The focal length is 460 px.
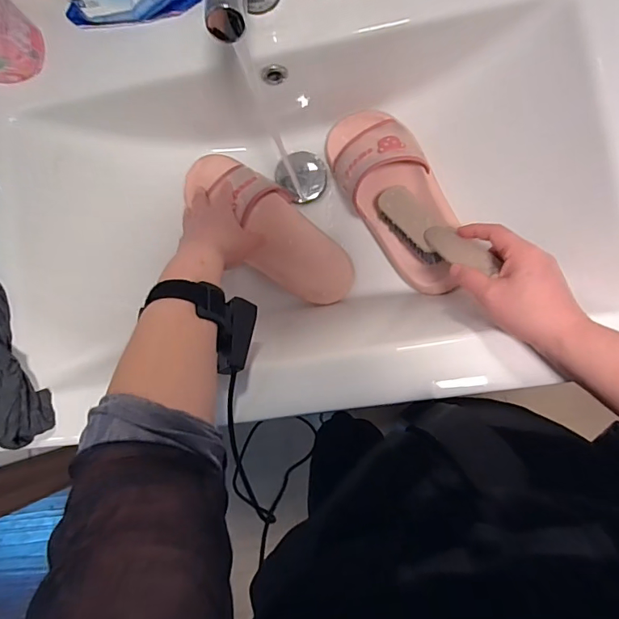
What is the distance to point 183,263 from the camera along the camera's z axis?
39.5 centimetres

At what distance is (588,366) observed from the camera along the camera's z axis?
340 millimetres

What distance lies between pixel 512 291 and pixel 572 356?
67 mm

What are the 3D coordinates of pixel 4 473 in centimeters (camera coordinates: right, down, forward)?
(-42.5, 22.9, 63.5)

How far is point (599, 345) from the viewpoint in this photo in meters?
0.34

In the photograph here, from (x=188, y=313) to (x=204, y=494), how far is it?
0.14 m

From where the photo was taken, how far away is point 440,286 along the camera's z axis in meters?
0.52

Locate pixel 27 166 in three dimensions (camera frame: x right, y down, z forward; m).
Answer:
(-0.332, -0.169, 0.537)

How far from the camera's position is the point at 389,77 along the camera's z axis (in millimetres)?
591

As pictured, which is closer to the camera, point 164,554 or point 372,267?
point 164,554

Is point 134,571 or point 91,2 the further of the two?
point 91,2

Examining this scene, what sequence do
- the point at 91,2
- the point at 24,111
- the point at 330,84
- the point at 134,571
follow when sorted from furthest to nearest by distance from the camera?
the point at 330,84 > the point at 24,111 > the point at 91,2 > the point at 134,571

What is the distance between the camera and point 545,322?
0.36 metres

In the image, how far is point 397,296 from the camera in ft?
1.88

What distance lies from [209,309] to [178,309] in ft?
0.10

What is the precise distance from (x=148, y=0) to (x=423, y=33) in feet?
1.04

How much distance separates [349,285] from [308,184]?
0.530 feet

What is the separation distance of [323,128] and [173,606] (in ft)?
1.92

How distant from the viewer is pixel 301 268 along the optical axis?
57.3cm

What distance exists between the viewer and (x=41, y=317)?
1.662ft

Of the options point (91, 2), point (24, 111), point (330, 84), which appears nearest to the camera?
point (91, 2)

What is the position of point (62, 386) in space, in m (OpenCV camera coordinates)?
(-0.265, 0.083, 0.489)
